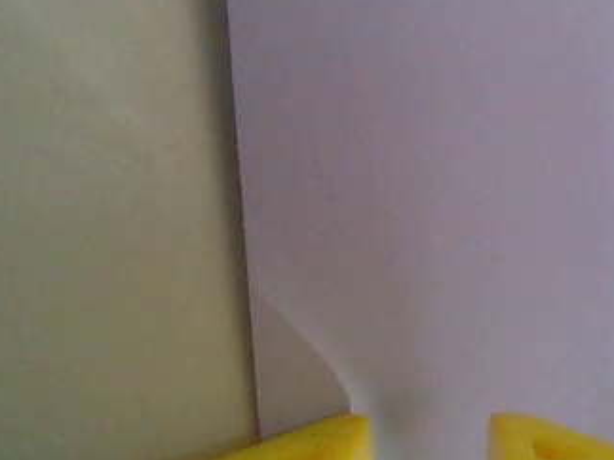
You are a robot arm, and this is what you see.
Query: How far does the camera sit from point column 567, row 8? Measure in inches.
Result: Approximately 3.9 inches.
Query: Give the 3D distance separating point column 126, row 229 and point column 162, row 430. Measure in inches.
Result: The distance is about 0.9 inches.
Query: the depth at point column 126, row 229? Measure in inches.
Result: Roughly 2.9 inches.
Query: Distance, point column 23, row 223 to point column 436, row 37? Measure in inches.
Result: Looks like 2.0 inches.
Query: Depth estimate for point column 113, row 436, please. Measure in inches.
Result: I'd estimate 3.1 inches.
